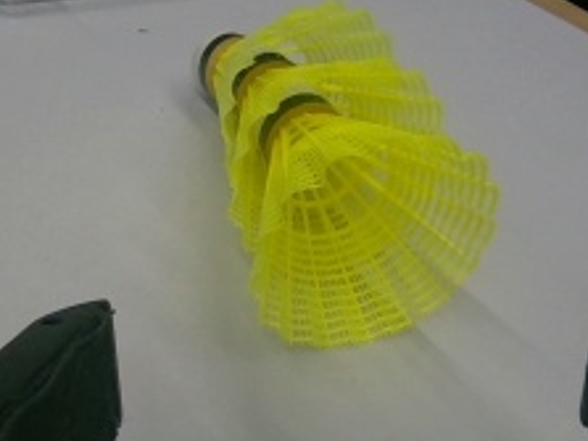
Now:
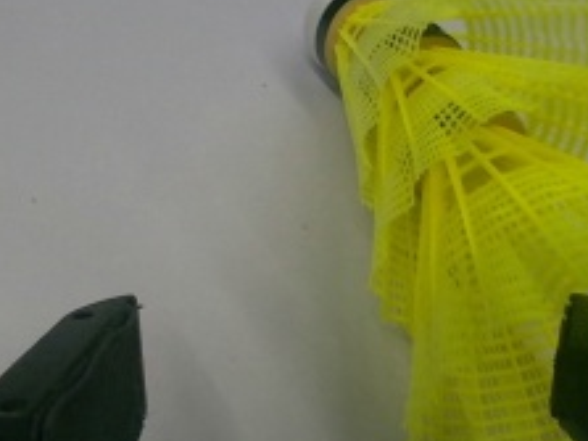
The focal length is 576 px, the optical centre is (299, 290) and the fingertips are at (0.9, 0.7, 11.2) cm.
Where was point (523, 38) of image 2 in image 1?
[341, 59]
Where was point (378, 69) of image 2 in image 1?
[235, 79]
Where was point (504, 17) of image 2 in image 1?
[328, 47]
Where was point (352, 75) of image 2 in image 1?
[220, 88]
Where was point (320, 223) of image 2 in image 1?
[205, 200]
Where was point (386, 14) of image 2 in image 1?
[243, 48]
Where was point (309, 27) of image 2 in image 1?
[194, 65]
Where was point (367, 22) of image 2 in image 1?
[232, 55]
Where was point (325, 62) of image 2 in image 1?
[207, 89]
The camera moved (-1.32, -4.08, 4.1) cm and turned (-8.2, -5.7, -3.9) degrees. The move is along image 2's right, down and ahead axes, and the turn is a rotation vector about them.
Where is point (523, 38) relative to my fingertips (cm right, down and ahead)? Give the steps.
In image 1: (341, 59)
Lens distortion: small
With the camera's turn undone = (341, 59) rotated by (8.2, 5.7, 3.9) degrees = (425, -42)
Disparity in x = 425 − 523 = -98 px
Pixels from centre = 425 − 299 = 126 px
Depth = (focal length × move right − pixels from centre × move ahead) / disparity = (576 × (-1.32) − 126 × 4.1) / (-98) = (-760.32 − 516.6) / (-98) = -1276.92 / (-98) = 13.0 cm
Right of the camera = (x − centre x) × depth / focal length = (523 − 299) × 13.0 / 576 = 5.1 cm
Down from the camera = (y − centre y) × depth / focal length = (38 − 290) × 13.0 / 576 = -5.7 cm
Offset = (right, down, depth) − fingertips = (5.1, -5.7, 13.0) − (0.9, 0.7, 11.2) = (4.2, -6.4, 1.8) cm
Would the fingertips close on that exact spot? no
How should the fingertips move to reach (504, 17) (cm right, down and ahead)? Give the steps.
In image 1: (328, 47)
Lens distortion: small
With the camera's turn undone = (328, 47) rotated by (8.2, 5.7, 3.9) degrees = (411, -56)
Disparity in x = 411 − 504 = -93 px
Pixels from centre = 411 − 299 = 112 px
Depth = (focal length × move right − pixels from centre × move ahead) / disparity = (576 × (-1.32) − 112 × 4.1) / (-93) = (-760.32 − 459.2) / (-93) = -1219.52 / (-93) = 13.1 cm
Right of the camera = (x − centre x) × depth / focal length = (504 − 299) × 13.1 / 576 = 4.7 cm
Down from the camera = (y − centre y) × depth / focal length = (17 − 290) × 13.1 / 576 = -6.2 cm
Offset = (right, down, depth) − fingertips = (4.7, -6.2, 13.1) − (0.9, 0.7, 11.2) = (3.8, -6.9, 1.9) cm
Would the fingertips close on that exact spot? no
